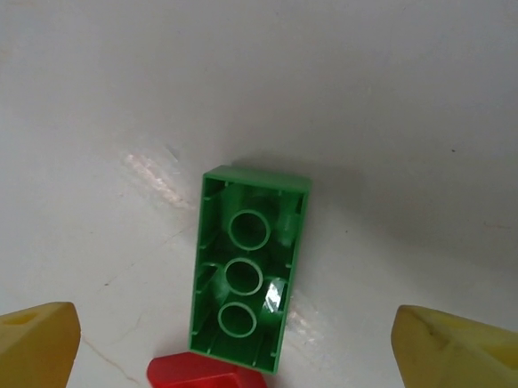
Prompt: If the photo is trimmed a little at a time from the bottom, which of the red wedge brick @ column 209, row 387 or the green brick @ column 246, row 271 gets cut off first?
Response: the red wedge brick

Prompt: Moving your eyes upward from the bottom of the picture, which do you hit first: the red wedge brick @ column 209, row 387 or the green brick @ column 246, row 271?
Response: the red wedge brick

